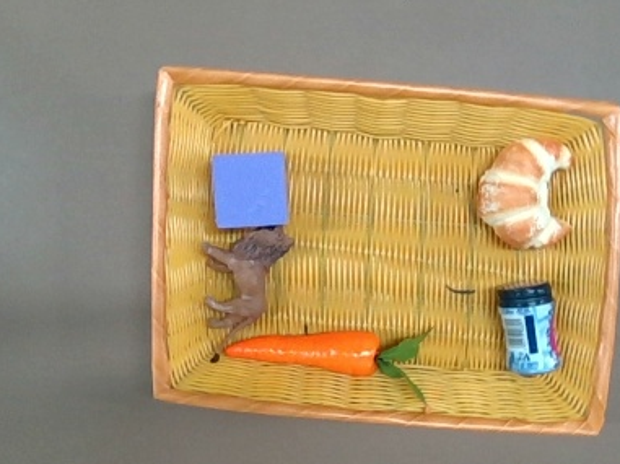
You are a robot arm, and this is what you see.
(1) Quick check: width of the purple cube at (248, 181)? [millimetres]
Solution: Around 60 mm.
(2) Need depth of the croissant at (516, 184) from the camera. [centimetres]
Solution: Around 54.2 cm.
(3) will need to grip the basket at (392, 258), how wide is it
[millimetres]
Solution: Around 395 mm.
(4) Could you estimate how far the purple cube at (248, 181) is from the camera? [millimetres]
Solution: Around 521 mm.
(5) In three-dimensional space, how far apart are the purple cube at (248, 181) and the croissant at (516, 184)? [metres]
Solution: Around 0.229 m.
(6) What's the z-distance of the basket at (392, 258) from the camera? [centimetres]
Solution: Around 59.5 cm.
